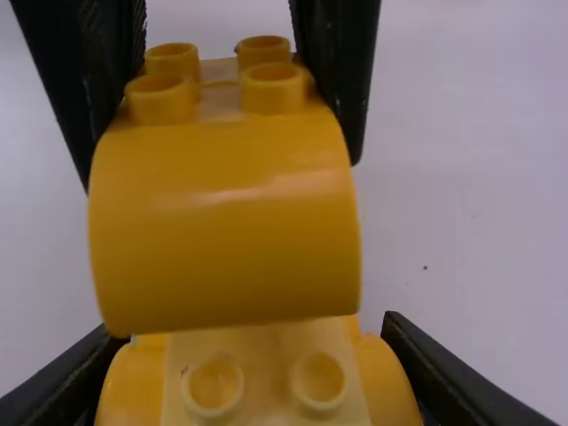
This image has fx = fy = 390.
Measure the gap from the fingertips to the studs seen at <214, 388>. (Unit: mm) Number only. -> 37
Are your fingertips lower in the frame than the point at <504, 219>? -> yes
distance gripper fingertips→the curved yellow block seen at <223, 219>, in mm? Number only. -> 57
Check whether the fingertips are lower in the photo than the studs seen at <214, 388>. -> no
